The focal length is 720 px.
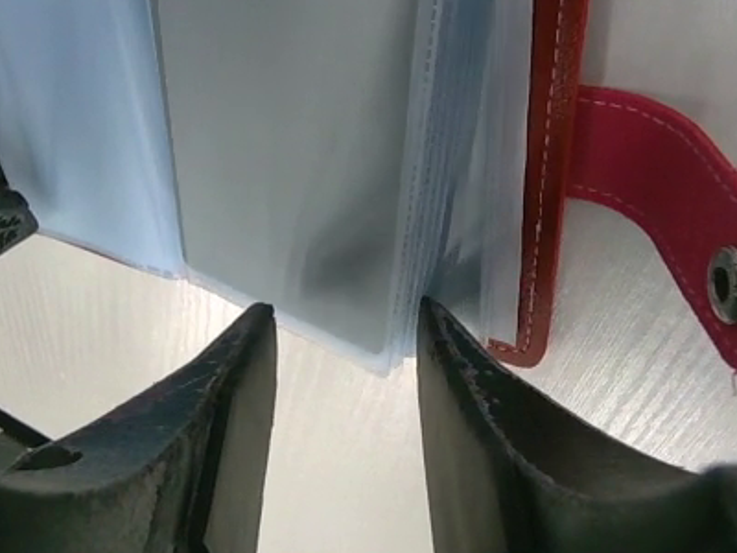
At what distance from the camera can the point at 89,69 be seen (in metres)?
0.148

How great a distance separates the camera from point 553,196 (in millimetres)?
130

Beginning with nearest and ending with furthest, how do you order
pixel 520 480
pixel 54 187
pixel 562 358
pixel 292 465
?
pixel 520 480
pixel 562 358
pixel 54 187
pixel 292 465

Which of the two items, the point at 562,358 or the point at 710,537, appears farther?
the point at 562,358

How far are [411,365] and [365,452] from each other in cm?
4.2

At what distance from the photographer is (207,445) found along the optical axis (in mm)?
80

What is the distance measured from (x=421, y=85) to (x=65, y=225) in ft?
0.381

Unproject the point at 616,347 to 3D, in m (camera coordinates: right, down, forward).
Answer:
(0.050, 0.014, 0.149)

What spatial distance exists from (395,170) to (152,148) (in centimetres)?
5.9

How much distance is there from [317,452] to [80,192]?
100 millimetres

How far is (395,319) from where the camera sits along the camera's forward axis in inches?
5.89

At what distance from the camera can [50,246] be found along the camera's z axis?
0.698 ft

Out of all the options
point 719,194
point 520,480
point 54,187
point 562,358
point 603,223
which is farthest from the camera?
point 54,187

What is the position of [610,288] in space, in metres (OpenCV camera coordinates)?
(0.047, 0.002, 0.141)

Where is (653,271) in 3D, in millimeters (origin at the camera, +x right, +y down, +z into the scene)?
(53, -1, 135)

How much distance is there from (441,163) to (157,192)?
71 millimetres

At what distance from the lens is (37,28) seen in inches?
5.83

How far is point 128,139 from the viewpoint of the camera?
0.156m

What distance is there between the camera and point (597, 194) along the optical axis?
127mm

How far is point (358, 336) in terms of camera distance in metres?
0.157

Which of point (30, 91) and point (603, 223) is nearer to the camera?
point (603, 223)

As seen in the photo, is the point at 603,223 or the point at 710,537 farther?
the point at 603,223

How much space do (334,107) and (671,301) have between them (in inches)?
2.87
